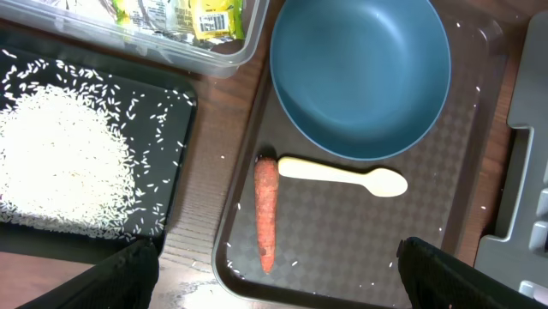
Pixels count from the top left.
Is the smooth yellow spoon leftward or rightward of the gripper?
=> right
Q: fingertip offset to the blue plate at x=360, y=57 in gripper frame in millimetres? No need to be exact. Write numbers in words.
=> one hundred two millimetres to the right, thirty-one millimetres up, two hundred eighty millimetres forward
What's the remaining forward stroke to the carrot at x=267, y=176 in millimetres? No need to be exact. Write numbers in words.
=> one hundred eighty millimetres
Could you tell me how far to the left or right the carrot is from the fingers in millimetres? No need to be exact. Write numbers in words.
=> eight millimetres to the left
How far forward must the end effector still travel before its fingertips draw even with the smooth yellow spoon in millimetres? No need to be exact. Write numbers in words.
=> two hundred fourteen millimetres
